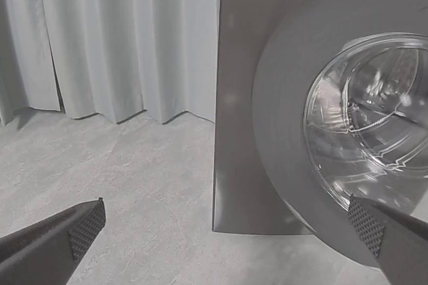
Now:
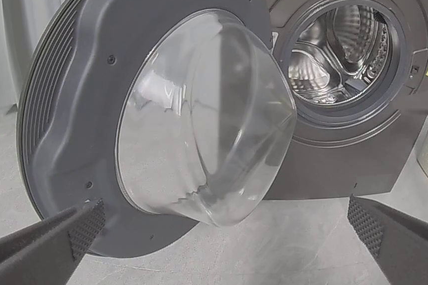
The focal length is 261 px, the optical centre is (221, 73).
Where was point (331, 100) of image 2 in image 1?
[349, 128]
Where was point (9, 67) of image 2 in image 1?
out of view
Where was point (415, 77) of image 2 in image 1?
out of view
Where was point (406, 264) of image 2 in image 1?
on the gripper
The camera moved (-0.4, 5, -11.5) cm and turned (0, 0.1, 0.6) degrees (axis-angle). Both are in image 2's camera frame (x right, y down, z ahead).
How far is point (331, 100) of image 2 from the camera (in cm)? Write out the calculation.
Same point in image 1: (349, 128)
Lens distortion: too large to triangulate
Estimated depth ~ 67.8 cm
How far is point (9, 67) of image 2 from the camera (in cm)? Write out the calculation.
Same point in image 1: out of view, so can't triangulate
Estimated depth ~ 92.9 cm
